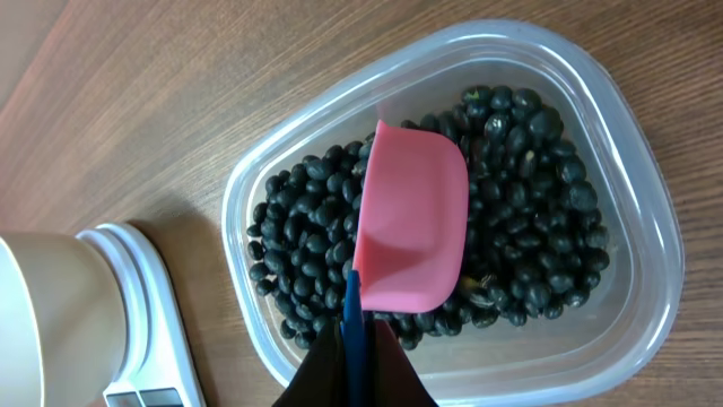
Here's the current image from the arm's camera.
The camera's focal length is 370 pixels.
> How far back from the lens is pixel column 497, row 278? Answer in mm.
141 millimeters
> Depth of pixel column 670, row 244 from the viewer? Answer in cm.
8.9 centimeters
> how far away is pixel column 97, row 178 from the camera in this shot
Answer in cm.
39.0 centimeters
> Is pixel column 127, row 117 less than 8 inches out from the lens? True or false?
false
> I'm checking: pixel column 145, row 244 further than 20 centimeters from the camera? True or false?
true
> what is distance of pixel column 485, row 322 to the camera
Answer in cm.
14.8 centimeters
